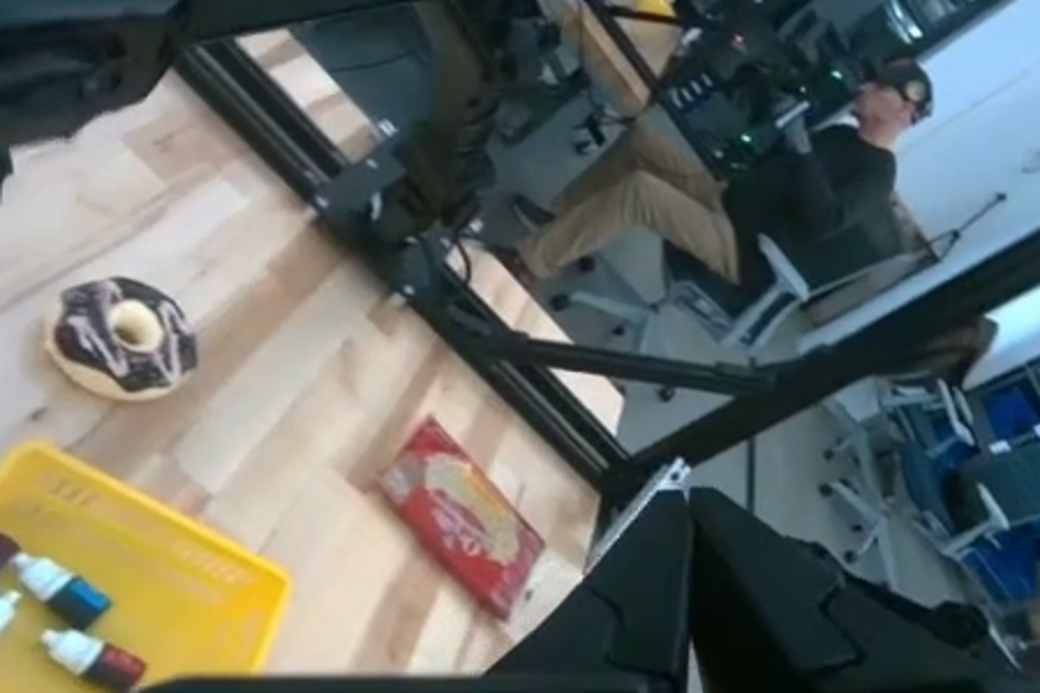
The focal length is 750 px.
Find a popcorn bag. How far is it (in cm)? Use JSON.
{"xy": [458, 511], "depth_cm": 63.2}
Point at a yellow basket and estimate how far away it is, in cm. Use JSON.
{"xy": [199, 592], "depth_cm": 43.3}
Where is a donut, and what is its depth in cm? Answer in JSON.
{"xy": [119, 333], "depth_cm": 46.0}
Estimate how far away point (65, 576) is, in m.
0.381
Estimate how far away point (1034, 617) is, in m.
4.625
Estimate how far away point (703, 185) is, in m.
2.485
